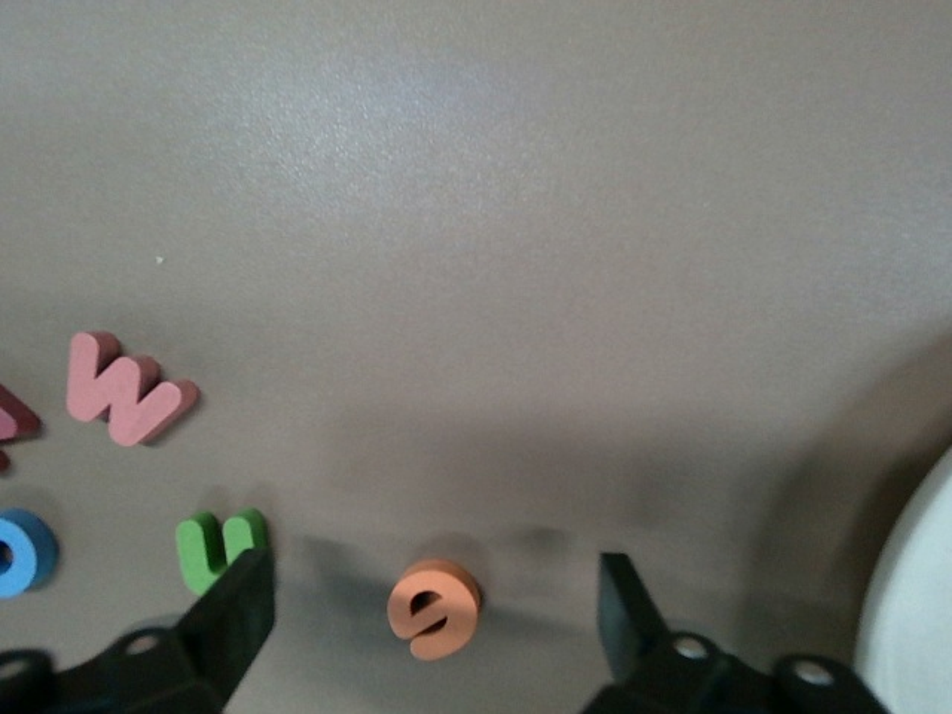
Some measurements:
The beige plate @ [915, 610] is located 12.0 centimetres from the end effector's fingertips.
